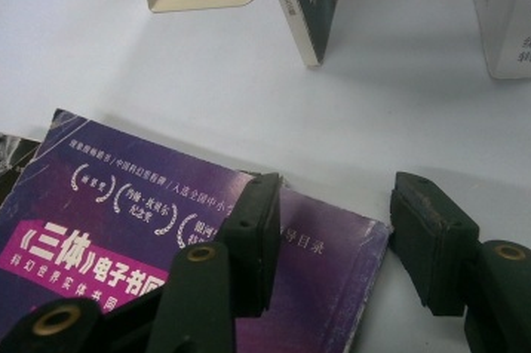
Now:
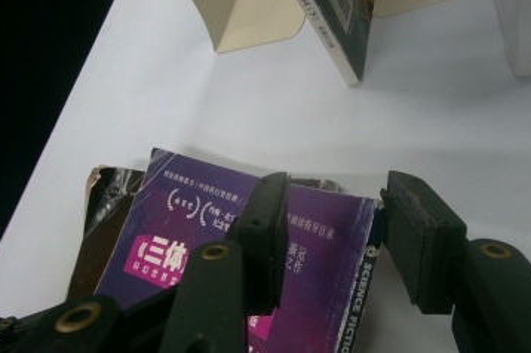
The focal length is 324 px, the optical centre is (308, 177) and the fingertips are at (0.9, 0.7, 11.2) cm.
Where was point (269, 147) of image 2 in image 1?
[207, 124]
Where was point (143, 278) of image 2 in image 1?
[24, 276]
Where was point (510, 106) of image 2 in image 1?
[485, 110]
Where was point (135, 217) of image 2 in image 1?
[21, 196]
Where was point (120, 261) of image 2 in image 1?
out of view
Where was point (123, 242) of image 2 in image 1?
out of view
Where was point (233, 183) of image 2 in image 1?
[161, 162]
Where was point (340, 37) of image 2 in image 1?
[303, 5]
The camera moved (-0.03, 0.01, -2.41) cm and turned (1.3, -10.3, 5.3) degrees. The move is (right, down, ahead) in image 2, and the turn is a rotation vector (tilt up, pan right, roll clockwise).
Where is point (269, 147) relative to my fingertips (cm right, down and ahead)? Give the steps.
Same point in image 1: (207, 124)
Lens distortion: small
Corrected for the turn = (207, 124) rotated by (-1.3, 10.3, -5.3) degrees = (264, 140)
Parallax in y = 140 − 147 = -7 px, too small to triangulate
Depth by eye ≈ 18.7 cm
Right of the camera = (x − centre x) × depth ÷ focal length = (269 − 308) × 18.7 ÷ 324 = -2.3 cm
Down from the camera = (y − centre y) × depth ÷ focal length = (147 − 177) × 18.7 ÷ 324 = -1.7 cm
From the fingertips = (right, down, depth) − fingertips = (-2.3, -1.7, 18.7) − (0.9, 0.7, 11.2) = (-3.2, -2.4, 7.5) cm
If I closed now, would that point be between the fingertips? no
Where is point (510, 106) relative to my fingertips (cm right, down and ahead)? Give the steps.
Same point in image 1: (485, 110)
Lens distortion: small
Corrected for the turn = (485, 110) rotated by (-1.3, 10.3, -5.3) degrees = (561, 89)
Parallax in x = 561 − 510 = 51 px
Pixels from centre = 561 − 308 = 253 px
Depth = (focal length × move right − pixels from centre × move ahead) ÷ parallax = (324 × (-0.03) − 253 × (-2.41)) ÷ 51 = (-9.72 − (-609.73)) ÷ 51 = 600.01 ÷ 51 = 11.8 cm
Right of the camera = (x − centre x) × depth ÷ focal length = (510 − 308) × 11.8 ÷ 324 = 7.4 cm
Down from the camera = (y − centre y) × depth ÷ focal length = (106 − 177) × 11.8 ÷ 324 = -2.6 cm
From the fingertips = (right, down, depth) − fingertips = (7.4, -2.6, 11.8) − (0.9, 0.7, 11.2) = (6.5, -3.3, 0.6) cm
If I closed now, would that point be between the fingertips? no
